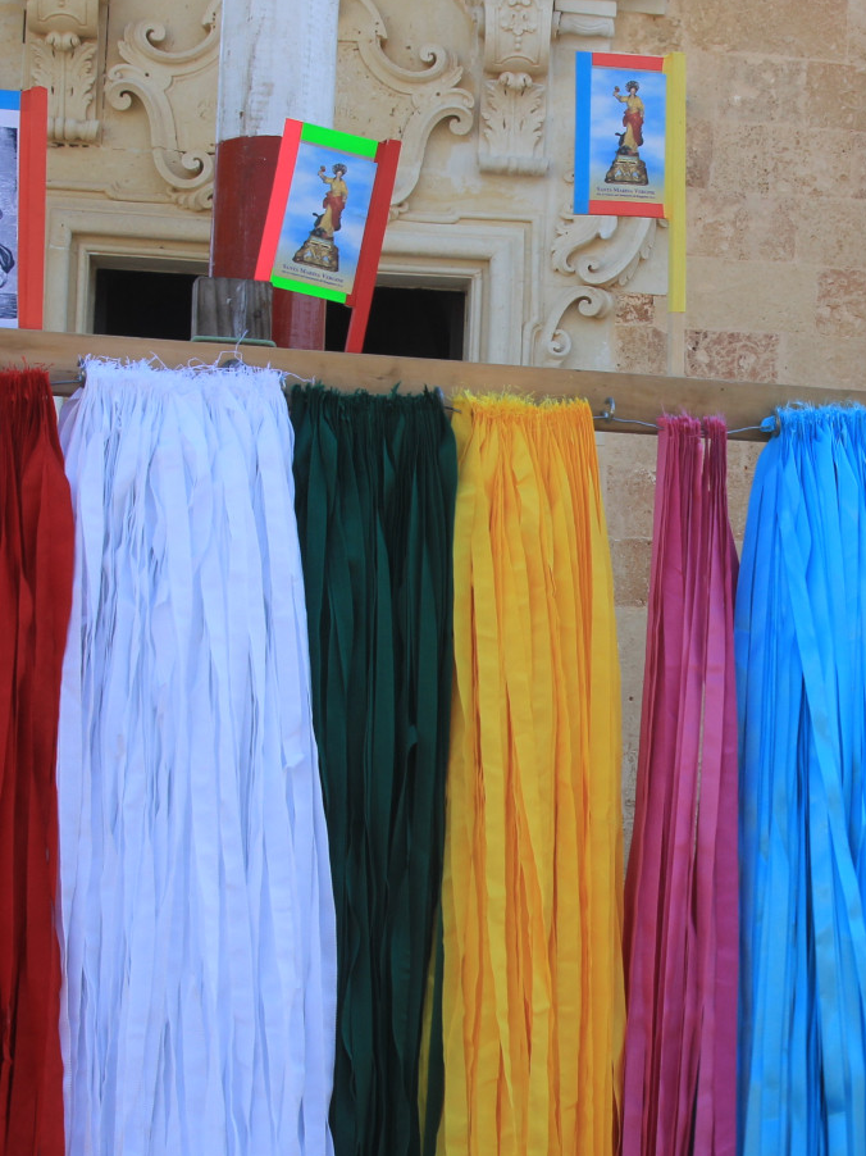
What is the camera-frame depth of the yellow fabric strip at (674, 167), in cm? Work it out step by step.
Edge pixels: (674, 52), (674, 312)
Real size across the line of sight ≈ 39.7 cm
Size in the image = 312 − 52 = 260 px
Focal length ≈ 1530 px
Distance = focal length × real size ÷ size in the image = 1530 × 39.7 ÷ 260 = 233.6 cm
